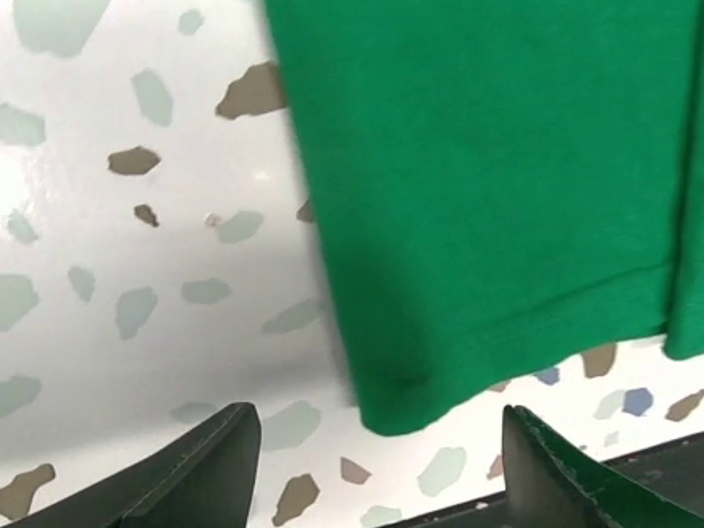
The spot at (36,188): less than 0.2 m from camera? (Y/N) Y
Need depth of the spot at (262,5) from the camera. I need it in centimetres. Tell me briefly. From the viewpoint of this photo, the spot at (262,5) is 14 cm away.
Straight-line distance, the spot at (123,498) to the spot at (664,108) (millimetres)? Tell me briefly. Going straight from the spot at (123,498) to the spot at (664,108) covers 163 mm.
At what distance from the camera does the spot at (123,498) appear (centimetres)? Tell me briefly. The camera is separated from the spot at (123,498) by 9 cm.
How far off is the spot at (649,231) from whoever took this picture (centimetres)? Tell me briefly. The estimated depth of the spot at (649,231) from the camera is 18 cm.
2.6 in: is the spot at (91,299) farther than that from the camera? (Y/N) Y
